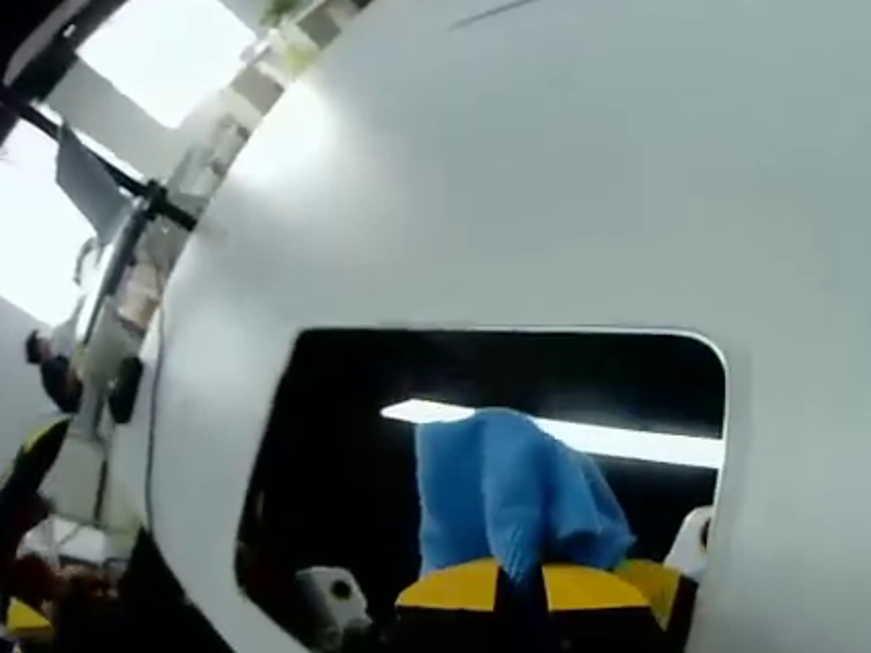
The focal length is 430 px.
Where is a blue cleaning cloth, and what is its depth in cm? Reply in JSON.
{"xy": [510, 495], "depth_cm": 10.8}
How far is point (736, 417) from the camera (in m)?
0.119
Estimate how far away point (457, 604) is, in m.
0.084
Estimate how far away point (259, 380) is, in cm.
25.5
